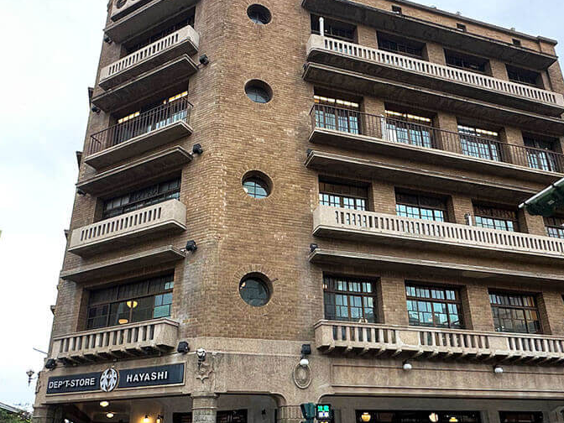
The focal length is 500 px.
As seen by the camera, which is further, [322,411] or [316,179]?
[316,179]

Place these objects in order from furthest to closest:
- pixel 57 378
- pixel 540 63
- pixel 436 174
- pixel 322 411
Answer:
pixel 540 63
pixel 436 174
pixel 57 378
pixel 322 411

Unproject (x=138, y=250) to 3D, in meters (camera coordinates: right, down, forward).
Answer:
(-5.41, 1.51, 18.67)

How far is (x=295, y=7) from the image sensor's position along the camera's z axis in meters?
23.4

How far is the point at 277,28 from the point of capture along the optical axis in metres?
22.4

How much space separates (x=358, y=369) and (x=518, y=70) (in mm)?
20008

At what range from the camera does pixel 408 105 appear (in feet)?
77.0

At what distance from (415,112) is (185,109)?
10.6m

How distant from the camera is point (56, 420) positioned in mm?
17748

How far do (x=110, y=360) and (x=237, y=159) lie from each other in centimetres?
842

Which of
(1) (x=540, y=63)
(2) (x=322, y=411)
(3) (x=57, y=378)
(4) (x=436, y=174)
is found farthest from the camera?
(1) (x=540, y=63)

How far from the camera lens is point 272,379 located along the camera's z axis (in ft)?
50.4

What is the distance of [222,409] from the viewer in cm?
1912

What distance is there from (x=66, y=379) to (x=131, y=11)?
17.3 meters

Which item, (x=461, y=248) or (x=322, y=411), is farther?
(x=461, y=248)

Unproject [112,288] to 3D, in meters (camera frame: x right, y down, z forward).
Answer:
(-6.79, 3.12, 19.82)

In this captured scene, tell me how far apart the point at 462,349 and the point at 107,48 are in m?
21.6

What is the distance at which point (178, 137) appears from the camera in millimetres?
19858

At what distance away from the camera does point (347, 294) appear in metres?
18.5

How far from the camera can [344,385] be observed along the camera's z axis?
16.0 metres

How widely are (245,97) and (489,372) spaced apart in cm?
1388

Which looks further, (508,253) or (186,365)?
(508,253)

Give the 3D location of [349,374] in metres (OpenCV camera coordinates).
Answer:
(2.25, 5.46, 16.14)
